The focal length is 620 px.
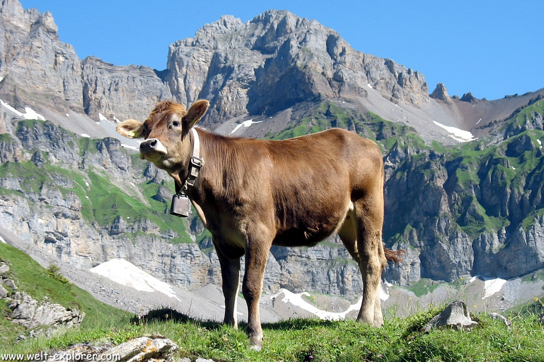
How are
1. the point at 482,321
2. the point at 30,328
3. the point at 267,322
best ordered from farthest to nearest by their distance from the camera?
the point at 30,328 > the point at 267,322 > the point at 482,321

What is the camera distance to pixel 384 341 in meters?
10.8

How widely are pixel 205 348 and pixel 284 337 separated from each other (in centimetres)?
204

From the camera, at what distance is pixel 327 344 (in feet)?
35.8

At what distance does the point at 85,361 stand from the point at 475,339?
586 cm

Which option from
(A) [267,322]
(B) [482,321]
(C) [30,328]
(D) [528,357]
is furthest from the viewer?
(C) [30,328]

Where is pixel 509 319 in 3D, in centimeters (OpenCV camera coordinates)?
(453, 264, 1177)

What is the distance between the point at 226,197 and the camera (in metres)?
11.5

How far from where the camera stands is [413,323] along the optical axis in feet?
38.0

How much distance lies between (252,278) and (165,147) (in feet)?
9.24

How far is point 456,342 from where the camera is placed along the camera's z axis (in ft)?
31.0

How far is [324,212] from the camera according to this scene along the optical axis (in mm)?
12516

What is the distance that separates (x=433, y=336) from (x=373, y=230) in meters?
4.00

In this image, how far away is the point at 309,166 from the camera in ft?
41.6

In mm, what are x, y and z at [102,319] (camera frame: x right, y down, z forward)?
(-3248, 2663, 11889)

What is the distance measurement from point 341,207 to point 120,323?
4953mm

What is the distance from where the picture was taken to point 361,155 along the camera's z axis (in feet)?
44.9

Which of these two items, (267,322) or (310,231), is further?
(267,322)

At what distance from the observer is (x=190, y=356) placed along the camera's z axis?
988 cm

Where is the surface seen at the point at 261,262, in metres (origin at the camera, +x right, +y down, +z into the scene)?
(-0.19, 1.45, 11.03)

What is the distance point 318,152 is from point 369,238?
2.19 metres

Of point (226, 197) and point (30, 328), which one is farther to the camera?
point (30, 328)
